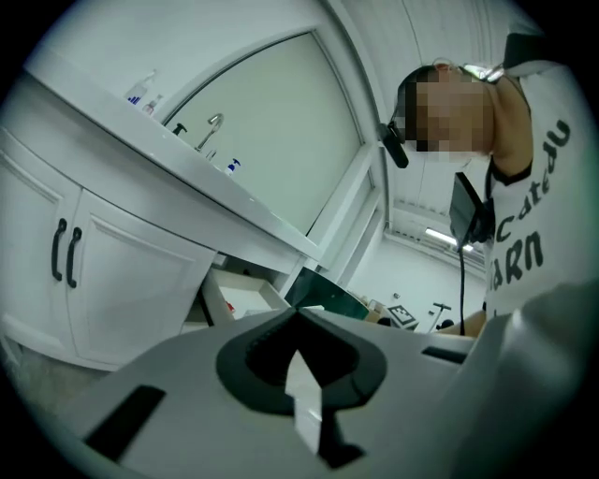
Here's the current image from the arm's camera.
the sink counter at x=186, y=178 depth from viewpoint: 172 mm
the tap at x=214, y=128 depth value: 434 mm
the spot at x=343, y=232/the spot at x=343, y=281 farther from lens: the spot at x=343, y=281
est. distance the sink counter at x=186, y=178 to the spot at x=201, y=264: 186 mm
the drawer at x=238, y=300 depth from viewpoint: 399 mm
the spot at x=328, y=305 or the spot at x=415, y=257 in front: the spot at x=328, y=305
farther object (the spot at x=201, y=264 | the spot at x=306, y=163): the spot at x=306, y=163
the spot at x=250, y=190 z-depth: 957 mm
